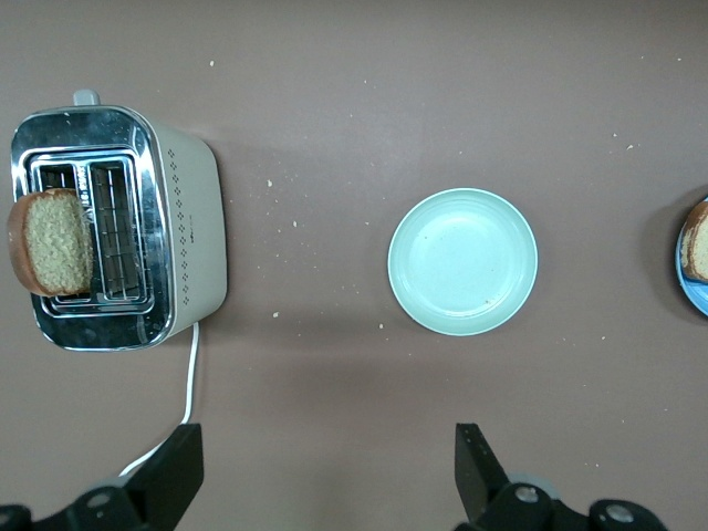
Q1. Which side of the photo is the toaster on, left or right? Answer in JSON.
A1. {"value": "left"}

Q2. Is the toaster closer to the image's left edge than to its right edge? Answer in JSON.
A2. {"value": "yes"}

